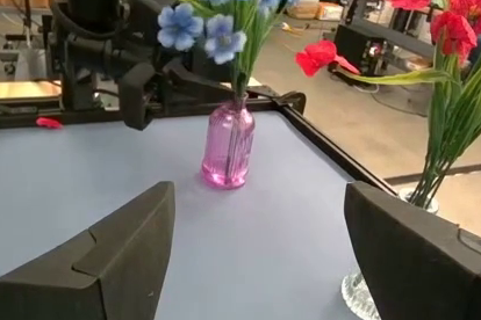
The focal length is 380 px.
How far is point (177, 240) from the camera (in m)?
0.419
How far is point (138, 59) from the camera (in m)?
0.415
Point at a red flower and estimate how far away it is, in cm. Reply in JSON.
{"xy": [451, 24], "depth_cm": 19.1}
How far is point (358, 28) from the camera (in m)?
3.728
